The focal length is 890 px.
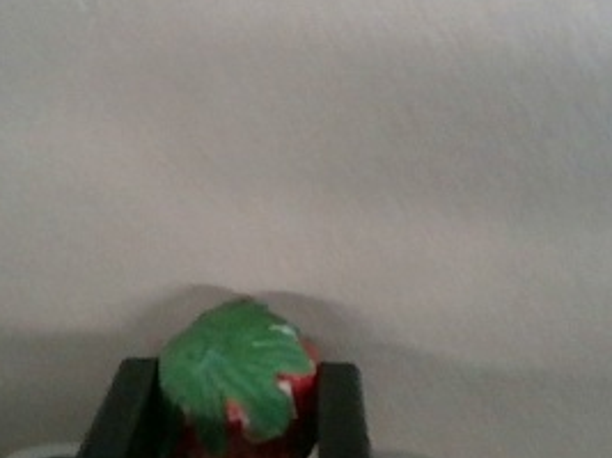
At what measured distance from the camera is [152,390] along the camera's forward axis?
0.505 ft

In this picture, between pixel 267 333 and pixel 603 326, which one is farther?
pixel 603 326

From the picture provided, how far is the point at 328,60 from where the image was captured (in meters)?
0.158

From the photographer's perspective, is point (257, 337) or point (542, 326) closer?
point (257, 337)

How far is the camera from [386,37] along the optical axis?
15.8 cm

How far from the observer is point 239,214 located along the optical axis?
0.165m

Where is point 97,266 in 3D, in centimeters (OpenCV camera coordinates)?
(-3.8, 0.7, 16.5)

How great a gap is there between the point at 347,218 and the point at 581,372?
2.19 inches

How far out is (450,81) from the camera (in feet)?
0.528

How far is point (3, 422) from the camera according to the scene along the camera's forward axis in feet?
0.564

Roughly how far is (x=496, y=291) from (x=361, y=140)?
0.039 metres

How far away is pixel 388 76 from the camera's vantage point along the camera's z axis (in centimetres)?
16.0

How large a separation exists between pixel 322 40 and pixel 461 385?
72 mm

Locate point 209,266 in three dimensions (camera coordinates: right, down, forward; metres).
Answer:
(-0.018, 0.007, 0.167)

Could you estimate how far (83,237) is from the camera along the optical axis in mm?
164

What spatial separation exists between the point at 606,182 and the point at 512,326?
3.3 cm

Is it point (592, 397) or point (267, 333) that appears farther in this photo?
point (592, 397)

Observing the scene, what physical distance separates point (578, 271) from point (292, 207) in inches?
2.21

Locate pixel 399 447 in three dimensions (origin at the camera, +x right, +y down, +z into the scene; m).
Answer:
(0.018, 0.042, 0.179)

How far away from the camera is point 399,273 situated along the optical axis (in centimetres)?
17.0

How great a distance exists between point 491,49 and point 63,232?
3.35 inches
